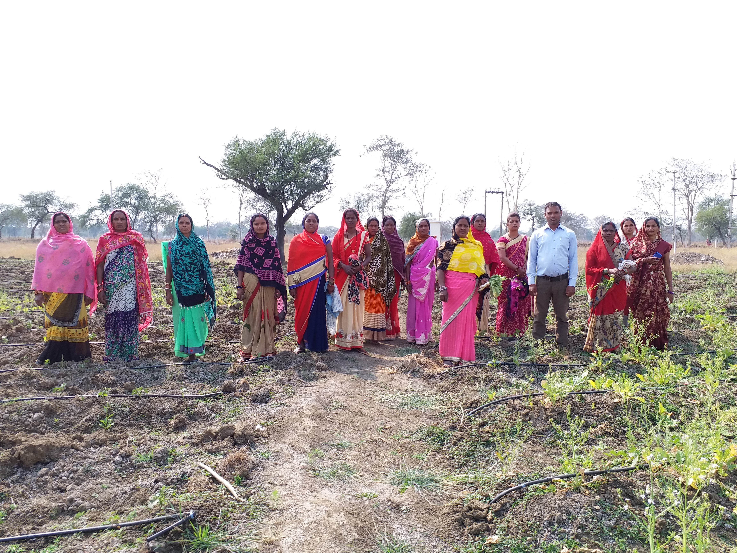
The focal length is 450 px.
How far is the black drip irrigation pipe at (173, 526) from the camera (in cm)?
231.1
